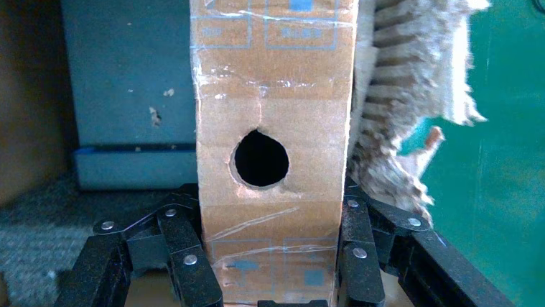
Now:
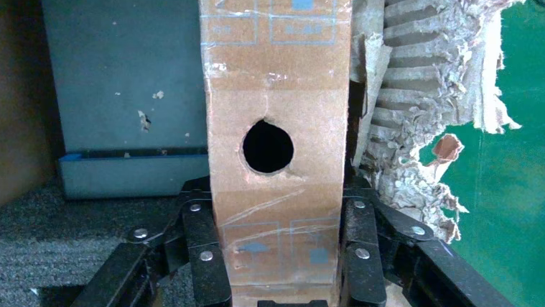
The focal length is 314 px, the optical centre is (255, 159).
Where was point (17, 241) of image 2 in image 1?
[36, 227]
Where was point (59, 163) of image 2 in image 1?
[73, 156]
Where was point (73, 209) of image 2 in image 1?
[87, 199]
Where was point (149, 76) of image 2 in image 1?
[161, 75]
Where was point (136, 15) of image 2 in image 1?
[150, 17]
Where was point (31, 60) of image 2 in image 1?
[49, 57]
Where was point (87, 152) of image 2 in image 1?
[100, 145]
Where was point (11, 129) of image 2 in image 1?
[29, 122]
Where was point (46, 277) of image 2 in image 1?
[63, 261]
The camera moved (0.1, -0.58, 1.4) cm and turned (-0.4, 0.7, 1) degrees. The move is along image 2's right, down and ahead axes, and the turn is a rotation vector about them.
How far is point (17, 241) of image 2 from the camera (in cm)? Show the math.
In image 1: (36, 227)
Lens distortion: small
Corrected for the turn = (36, 227) rotated by (0.4, -0.7, -1) degrees = (32, 229)
Disparity in x = 32 - 17 = 15 px
Pixels from centre = 32 - 255 = -223 px
Depth = (focal length * move right - pixels from centre * move ahead) / disparity = (314 * 0.1 - (-223) * 1.4) / 15 = (31.4 - (-312.2)) / 15 = 343.6 / 15 = 22.9 cm
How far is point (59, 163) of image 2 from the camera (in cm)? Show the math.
In image 1: (73, 156)
Lens distortion: small
Corrected for the turn = (73, 156) rotated by (0.4, -0.7, -1) degrees = (68, 157)
Disparity in x = 68 - 59 = 9 px, too small to triangulate
Depth ≈ 28.4 cm
